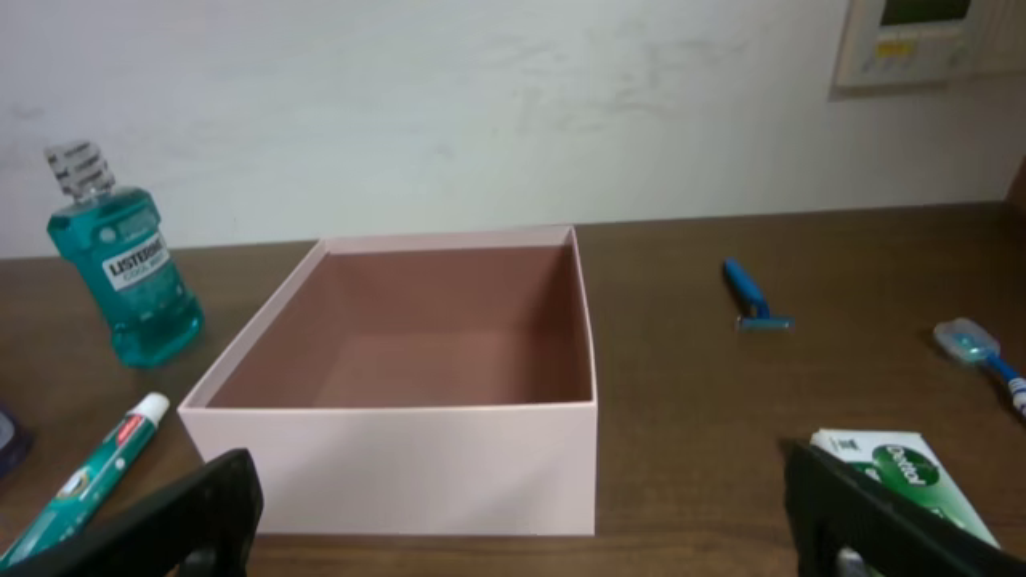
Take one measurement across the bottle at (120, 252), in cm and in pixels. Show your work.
Actual span: about 17.7 cm
Edge pixels: (61, 146), (176, 352)
Span in pixels = sqrt((176 - 61)^2 + (352 - 146)^2) = 236 px
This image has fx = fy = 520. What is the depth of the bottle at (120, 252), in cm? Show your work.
Distance from the camera = focal length * actual span / span in pixels = 520 * 17.7 / 236 = 39.0 cm
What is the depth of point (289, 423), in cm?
23.6
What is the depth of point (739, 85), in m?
0.55
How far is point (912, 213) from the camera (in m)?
0.59
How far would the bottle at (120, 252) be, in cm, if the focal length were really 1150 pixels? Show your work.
Distance from the camera = focal length * actual span / span in pixels = 1150 * 17.7 / 236 = 86.2 cm
